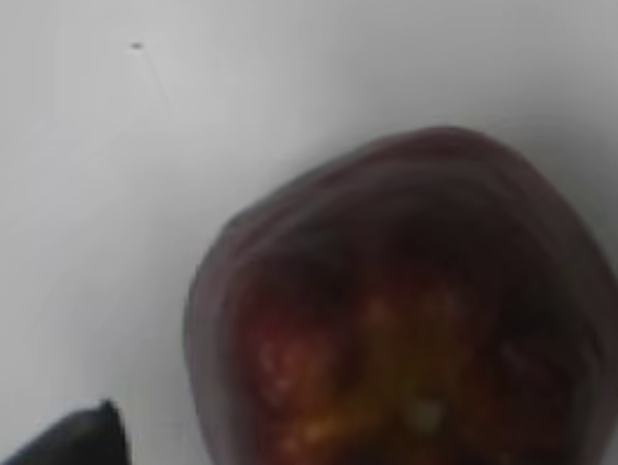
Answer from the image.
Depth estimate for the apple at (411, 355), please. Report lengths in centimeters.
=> 15.0 centimeters
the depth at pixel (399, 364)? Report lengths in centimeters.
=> 15.0 centimeters
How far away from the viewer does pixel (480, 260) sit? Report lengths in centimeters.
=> 15.6 centimeters
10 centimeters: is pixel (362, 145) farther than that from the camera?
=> yes
